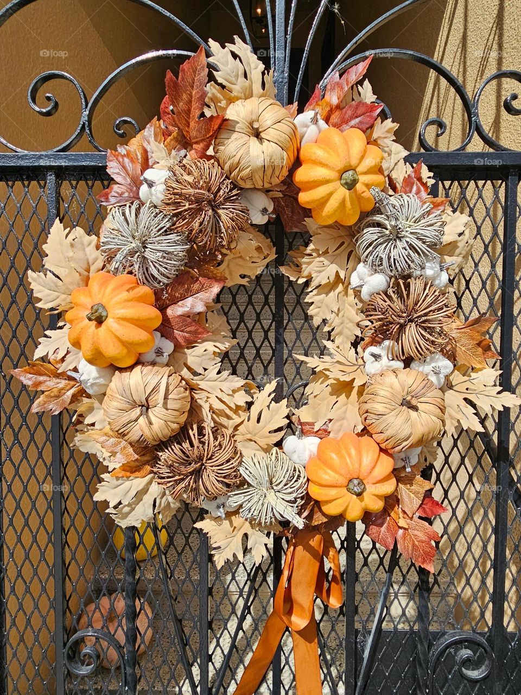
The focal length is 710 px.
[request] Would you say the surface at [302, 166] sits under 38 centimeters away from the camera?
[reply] no
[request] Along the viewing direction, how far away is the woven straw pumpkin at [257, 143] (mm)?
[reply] 815 millimeters
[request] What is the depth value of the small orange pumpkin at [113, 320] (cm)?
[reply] 81.5 centimeters
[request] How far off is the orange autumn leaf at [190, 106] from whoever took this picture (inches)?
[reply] 32.6 inches
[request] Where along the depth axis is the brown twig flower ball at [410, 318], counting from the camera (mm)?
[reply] 853 millimeters
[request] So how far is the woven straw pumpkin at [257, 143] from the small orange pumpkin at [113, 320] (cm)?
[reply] 26.2 centimeters
